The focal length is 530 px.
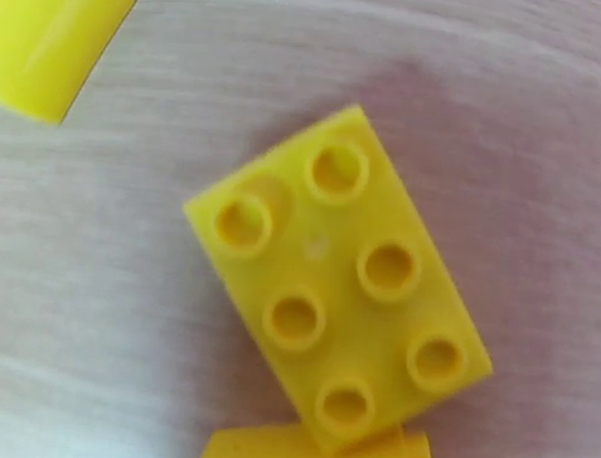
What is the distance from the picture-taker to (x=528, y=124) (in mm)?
95

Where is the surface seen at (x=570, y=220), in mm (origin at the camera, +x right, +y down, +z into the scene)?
(53, -3, 95)

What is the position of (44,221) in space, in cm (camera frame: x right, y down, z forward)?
(-5.5, -0.3, 10.4)

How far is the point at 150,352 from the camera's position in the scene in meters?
0.104

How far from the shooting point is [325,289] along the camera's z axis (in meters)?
0.080

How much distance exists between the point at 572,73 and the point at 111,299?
0.344ft

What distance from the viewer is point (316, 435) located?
82mm

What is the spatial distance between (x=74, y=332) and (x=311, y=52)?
0.247ft

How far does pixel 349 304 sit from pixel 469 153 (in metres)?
0.039

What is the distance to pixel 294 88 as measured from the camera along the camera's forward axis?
9.8 centimetres

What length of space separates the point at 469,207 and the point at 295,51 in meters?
0.044

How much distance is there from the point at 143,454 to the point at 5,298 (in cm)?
4.7

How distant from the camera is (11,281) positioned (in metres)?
0.106

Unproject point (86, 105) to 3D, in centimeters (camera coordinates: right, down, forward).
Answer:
(-4.5, -2.6, 10.2)

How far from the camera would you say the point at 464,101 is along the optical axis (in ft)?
0.314

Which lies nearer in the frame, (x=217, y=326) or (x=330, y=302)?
(x=330, y=302)

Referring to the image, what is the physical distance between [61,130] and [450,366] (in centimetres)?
8.9

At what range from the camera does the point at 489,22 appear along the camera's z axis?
0.309 ft

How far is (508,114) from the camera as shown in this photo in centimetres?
9.5
